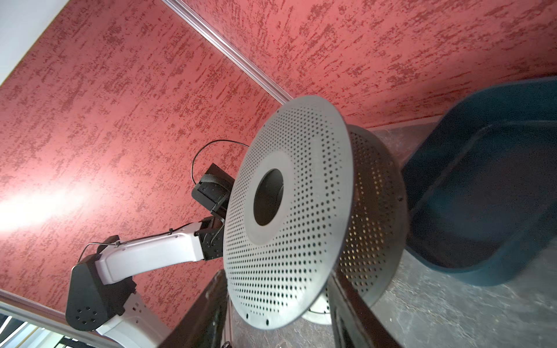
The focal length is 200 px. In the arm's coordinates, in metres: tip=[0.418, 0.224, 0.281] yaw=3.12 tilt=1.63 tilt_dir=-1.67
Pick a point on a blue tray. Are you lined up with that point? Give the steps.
Blue tray: at (480, 172)
Going straight down, the gripper lands: below the picture
Gap right in the picture: about 0.170 m
Gap up in the picture: about 0.193 m
Picture right, in the arm's axes = (cos(yaw), sin(yaw)) = (cos(3.12), sin(3.12)) = (-1.000, 0.022)
Picture up, in the arm's axes = (-sin(yaw), cos(yaw)) = (-0.022, -1.000)
Move = gap right * picture right + gap up * picture up = 0.170 * (-1.000, 0.022) + 0.193 * (-0.022, -1.000) = (-0.174, -0.189) m
Goal = tip + move = (0.418, 0.224) + (-0.174, -0.189) = (0.244, 0.035) m
Distance to move = sqrt((-0.174)^2 + (-0.189)^2) = 0.257 m
Lined up (within 0.02 m)? 0.257 >= 0.02, so no
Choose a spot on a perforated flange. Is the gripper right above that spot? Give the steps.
Perforated flange: at (283, 244)
Going straight down, the gripper lands: below the picture
Gap right in the picture: about -0.012 m
Gap up in the picture: about 0.050 m
Picture right, in the arm's axes = (cos(yaw), sin(yaw)) = (cos(3.12), sin(3.12)) = (-1.000, 0.022)
Picture up, in the arm's axes = (-sin(yaw), cos(yaw)) = (-0.022, -1.000)
Move = gap right * picture right + gap up * picture up = -0.012 * (-1.000, 0.022) + 0.050 * (-0.022, -1.000) = (0.011, -0.050) m
Goal = tip + move = (0.418, 0.224) + (0.011, -0.050) = (0.429, 0.174) m
Distance to move = sqrt(0.011^2 + (-0.050)^2) = 0.051 m
Lined up (within 0.02 m)? 0.051 >= 0.02, so no
